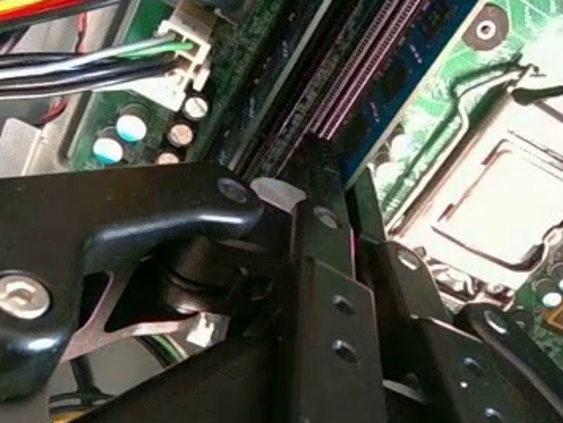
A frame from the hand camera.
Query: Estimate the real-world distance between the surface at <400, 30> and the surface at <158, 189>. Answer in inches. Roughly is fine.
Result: That's roughly 3 in.
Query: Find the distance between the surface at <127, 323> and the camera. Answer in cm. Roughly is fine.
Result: About 11 cm from the camera.
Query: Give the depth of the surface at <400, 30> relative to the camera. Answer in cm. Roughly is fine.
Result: Looks like 15 cm.
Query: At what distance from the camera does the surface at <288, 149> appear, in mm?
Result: 171 mm from the camera.
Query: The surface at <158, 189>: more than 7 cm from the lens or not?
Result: Yes.
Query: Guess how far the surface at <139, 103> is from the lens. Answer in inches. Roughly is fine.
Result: Depth: 7 in.
